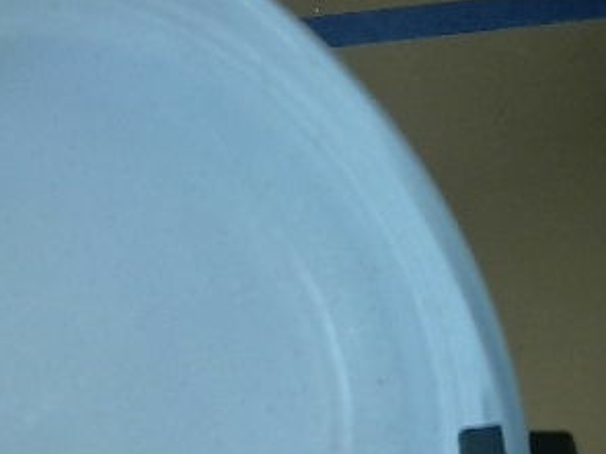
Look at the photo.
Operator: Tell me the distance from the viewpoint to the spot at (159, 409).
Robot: Estimated at 7.8 in.
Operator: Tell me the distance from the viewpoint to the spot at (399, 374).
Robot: Estimated at 7.0 in.
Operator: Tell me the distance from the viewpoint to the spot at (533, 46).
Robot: Estimated at 10.9 in.
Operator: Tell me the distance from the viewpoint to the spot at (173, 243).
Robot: Estimated at 7.3 in.
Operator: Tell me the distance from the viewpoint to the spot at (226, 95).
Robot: Estimated at 6.6 in.
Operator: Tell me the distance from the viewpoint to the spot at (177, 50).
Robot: Estimated at 6.6 in.
